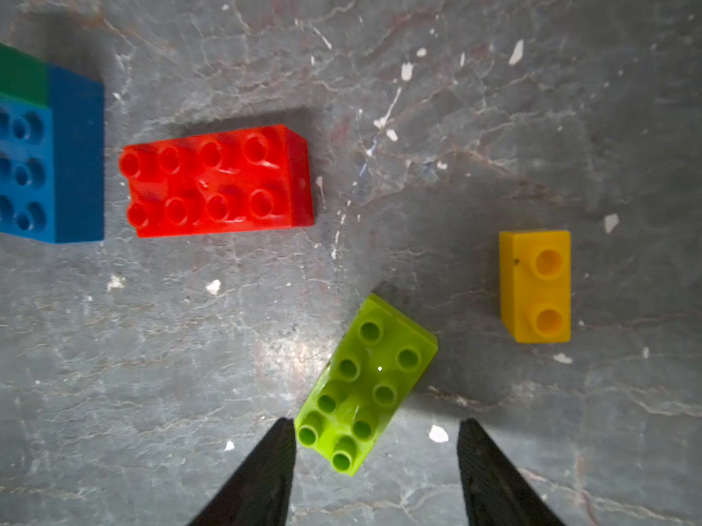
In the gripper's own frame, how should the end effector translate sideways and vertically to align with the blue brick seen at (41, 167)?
13.0 cm left, then 6.9 cm up

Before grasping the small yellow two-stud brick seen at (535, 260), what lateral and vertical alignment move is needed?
4.3 cm right, then 5.2 cm up

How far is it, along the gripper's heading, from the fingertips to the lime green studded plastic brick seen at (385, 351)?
1.9 cm

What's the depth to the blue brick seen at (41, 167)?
11.2 cm

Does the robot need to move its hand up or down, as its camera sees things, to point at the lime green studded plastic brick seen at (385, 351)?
up

